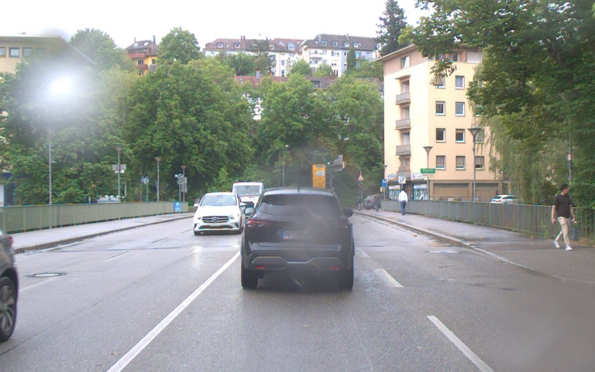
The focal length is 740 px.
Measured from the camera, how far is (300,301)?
1072cm

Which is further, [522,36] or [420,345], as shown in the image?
[522,36]

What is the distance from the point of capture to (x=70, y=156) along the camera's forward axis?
2836 inches

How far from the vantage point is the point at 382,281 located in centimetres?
1279

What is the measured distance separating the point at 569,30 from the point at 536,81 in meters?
4.80

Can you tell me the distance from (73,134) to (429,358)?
61984mm

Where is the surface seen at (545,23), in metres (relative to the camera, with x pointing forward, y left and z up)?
(24.44, -8.30, 5.17)

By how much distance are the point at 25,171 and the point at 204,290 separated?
187 feet

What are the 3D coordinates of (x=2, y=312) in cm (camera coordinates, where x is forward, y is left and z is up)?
(797, 315, -129)

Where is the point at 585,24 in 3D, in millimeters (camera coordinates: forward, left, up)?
(21618, -8545, 4551)

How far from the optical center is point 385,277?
13615mm

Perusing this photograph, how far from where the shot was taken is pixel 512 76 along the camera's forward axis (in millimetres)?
27116

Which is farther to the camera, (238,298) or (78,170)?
(78,170)

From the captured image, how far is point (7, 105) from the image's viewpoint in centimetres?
6473

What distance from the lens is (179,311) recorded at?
9579 mm

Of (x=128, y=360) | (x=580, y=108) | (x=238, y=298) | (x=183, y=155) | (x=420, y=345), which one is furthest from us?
(x=183, y=155)

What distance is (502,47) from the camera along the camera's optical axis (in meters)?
22.9

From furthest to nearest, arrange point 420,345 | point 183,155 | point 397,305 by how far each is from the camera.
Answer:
point 183,155 > point 397,305 > point 420,345

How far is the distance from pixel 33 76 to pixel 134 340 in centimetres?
6282

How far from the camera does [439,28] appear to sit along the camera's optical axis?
2673cm

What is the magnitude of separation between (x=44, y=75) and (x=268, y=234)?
198ft

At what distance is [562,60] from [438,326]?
1737 cm

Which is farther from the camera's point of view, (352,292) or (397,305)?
(352,292)
